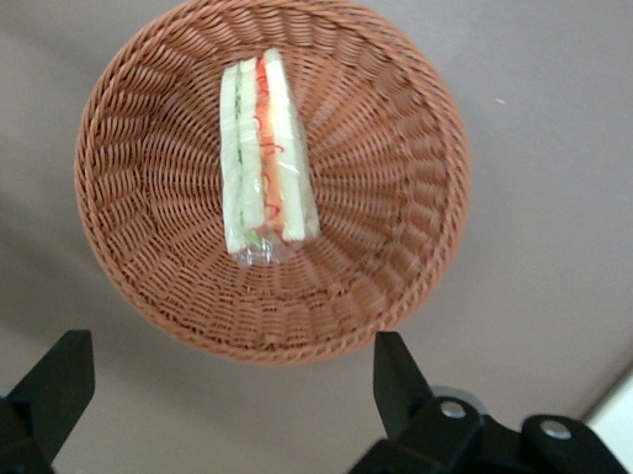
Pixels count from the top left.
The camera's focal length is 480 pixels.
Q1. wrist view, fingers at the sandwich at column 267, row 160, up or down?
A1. Up

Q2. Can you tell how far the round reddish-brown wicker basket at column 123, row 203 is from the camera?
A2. 15.5 inches

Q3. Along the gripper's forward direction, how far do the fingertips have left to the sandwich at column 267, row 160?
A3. 5.8 inches

